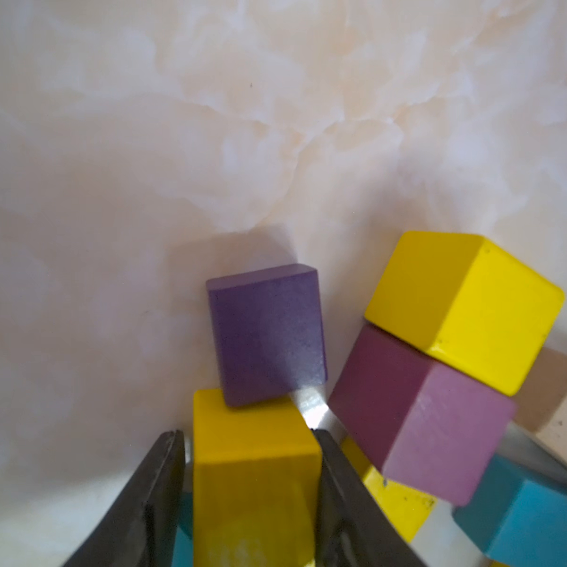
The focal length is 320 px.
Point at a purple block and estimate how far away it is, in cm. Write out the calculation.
Pixel: (264, 304)
Endpoints: (215, 343), (321, 326)
Size in the image = sqrt((321 - 215)^2 + (343 - 326)^2) = 107 px
True size ≈ 2.9 cm
Depth = focal length * true size / size in the image = 320 * 2.9 / 107 = 8.7 cm
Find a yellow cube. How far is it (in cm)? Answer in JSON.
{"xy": [459, 300], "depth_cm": 8.0}
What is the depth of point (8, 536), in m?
0.093
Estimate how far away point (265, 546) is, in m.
0.072
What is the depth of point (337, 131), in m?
0.096
